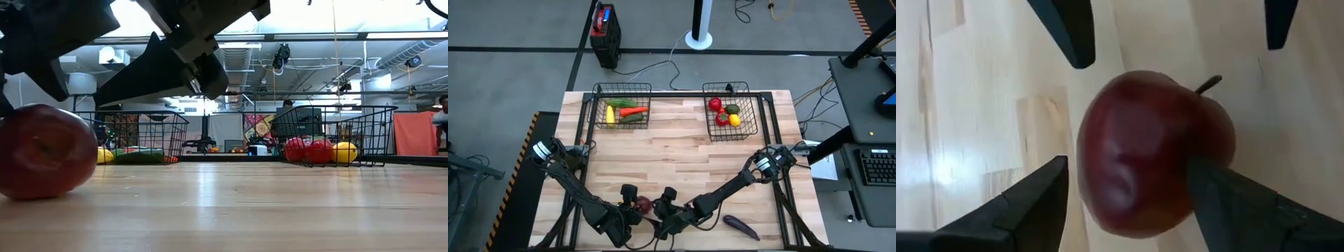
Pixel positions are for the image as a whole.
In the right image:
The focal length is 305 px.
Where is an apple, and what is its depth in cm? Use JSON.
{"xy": [1156, 155], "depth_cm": 11.3}
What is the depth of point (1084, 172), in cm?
13.1
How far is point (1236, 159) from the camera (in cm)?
15.7
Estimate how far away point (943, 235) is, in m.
0.037
